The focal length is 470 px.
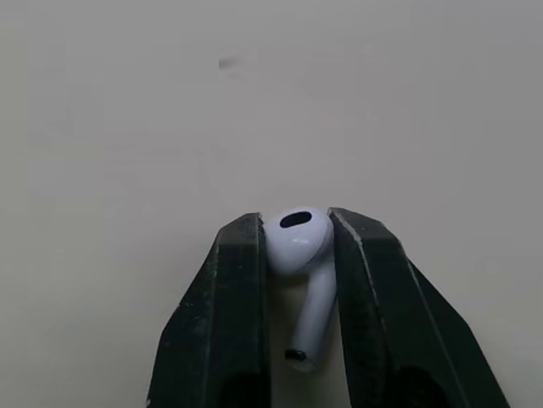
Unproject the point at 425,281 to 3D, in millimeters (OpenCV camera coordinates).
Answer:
(24, 12, 72)

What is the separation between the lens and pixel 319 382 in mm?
90

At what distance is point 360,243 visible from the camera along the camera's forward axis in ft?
0.25

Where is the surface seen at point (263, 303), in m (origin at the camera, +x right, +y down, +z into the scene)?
(-0.001, 0.014, 0.068)

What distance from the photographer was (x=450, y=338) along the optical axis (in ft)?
0.21

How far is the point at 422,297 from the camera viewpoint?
0.07m

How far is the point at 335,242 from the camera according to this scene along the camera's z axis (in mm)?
89

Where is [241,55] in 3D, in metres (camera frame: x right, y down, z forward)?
(-0.009, -0.044, 0.136)

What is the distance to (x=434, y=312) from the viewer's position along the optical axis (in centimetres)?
6.7

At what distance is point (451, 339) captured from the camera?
6.4 centimetres

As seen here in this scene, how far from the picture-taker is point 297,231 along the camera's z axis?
3.58 inches

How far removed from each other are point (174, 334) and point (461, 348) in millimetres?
39

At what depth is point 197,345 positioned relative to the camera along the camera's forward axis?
64 millimetres
